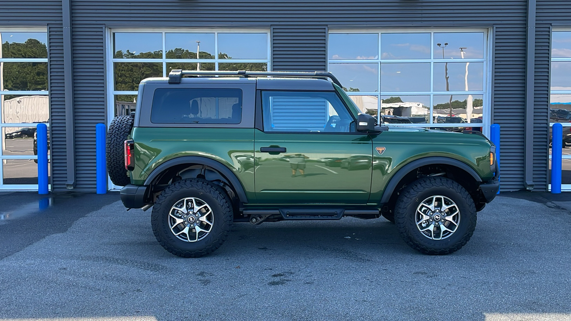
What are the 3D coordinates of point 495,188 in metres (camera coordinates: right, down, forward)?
(2.26, 0.30, 6.15)

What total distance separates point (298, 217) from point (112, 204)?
4.58 m

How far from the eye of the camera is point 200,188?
601 centimetres

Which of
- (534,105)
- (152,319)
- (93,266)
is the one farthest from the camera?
(534,105)

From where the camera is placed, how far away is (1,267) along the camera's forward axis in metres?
5.72

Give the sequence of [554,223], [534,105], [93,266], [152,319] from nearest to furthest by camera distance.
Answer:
1. [152,319]
2. [93,266]
3. [554,223]
4. [534,105]

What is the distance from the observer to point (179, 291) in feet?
16.2

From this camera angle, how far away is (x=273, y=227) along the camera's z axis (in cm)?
774

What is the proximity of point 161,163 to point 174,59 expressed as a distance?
5.51 m

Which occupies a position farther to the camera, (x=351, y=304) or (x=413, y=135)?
(x=413, y=135)

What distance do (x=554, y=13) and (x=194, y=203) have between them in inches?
326

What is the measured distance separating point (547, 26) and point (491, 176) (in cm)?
590

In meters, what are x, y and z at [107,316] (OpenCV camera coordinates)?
(-1.34, 1.17, 4.36)

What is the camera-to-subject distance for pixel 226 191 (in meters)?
6.50

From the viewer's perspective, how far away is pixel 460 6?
10.8 m

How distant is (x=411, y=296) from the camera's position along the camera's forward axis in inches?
188

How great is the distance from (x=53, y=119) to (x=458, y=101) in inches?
304

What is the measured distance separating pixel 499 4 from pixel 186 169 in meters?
7.45

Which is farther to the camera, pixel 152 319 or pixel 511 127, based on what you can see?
pixel 511 127

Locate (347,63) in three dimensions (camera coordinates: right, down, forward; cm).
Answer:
(120, -188, 1112)

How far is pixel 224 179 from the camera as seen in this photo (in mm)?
6240

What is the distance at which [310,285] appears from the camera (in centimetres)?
508

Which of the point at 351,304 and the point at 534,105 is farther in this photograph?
the point at 534,105
